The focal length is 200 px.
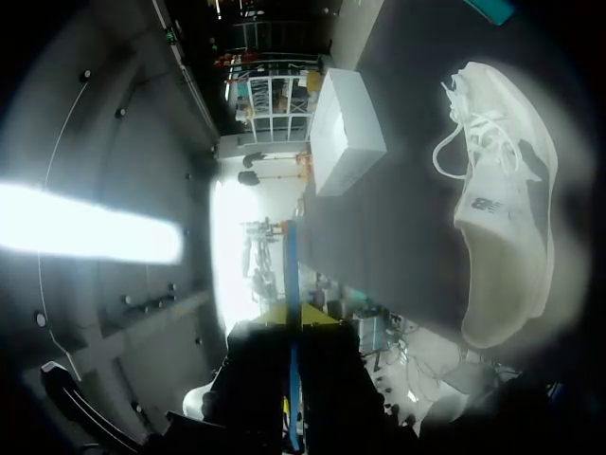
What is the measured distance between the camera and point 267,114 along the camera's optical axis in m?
3.719

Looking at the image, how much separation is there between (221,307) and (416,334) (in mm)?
4615

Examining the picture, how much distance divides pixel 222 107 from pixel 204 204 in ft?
9.051

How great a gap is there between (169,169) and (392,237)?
4195 millimetres

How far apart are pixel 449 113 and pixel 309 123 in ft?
15.655

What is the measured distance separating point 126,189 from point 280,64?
10.498 ft

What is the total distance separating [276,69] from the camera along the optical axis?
2590mm

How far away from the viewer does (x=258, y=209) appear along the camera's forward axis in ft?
15.744

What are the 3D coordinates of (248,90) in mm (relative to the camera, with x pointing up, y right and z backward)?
(2483, -850, -2870)

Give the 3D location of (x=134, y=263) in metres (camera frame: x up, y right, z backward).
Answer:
(-0.535, -2.529, -2.353)

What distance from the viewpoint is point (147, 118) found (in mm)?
2224

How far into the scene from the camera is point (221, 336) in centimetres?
461.6

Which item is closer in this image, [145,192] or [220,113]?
[145,192]

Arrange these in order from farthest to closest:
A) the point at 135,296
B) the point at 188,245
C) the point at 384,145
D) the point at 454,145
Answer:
the point at 188,245 → the point at 135,296 → the point at 384,145 → the point at 454,145

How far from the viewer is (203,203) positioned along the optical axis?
4759 mm

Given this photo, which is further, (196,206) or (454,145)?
(196,206)

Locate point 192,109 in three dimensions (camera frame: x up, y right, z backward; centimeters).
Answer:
(277.7, -239.0, -355.6)

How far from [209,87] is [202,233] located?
12.129 ft

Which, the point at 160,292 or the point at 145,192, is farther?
the point at 160,292

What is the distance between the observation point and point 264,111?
3.641 meters

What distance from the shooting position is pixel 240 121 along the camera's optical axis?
4.829m

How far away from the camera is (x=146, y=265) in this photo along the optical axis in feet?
8.706

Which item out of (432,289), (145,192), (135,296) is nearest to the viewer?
(432,289)
